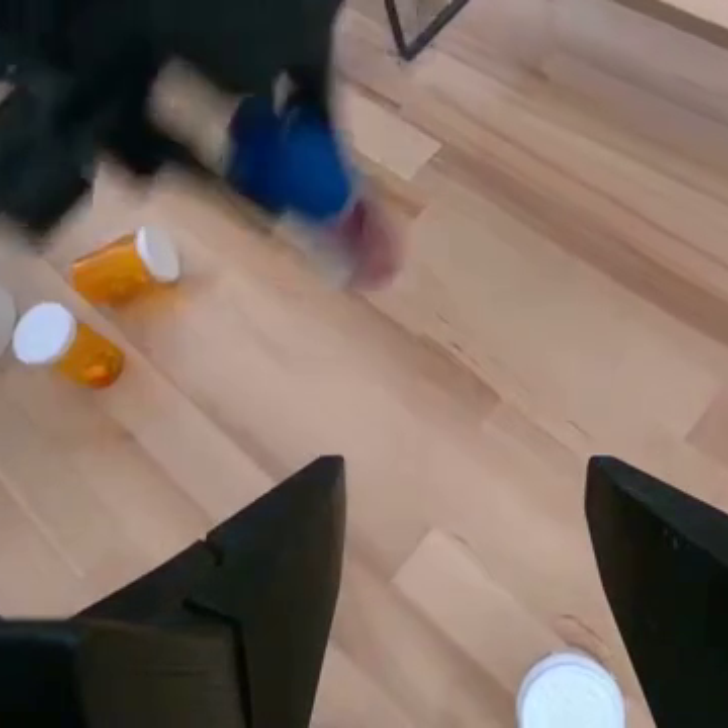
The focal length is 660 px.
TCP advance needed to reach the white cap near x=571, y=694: 11.6 cm
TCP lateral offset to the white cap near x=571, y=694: 5.8 cm right
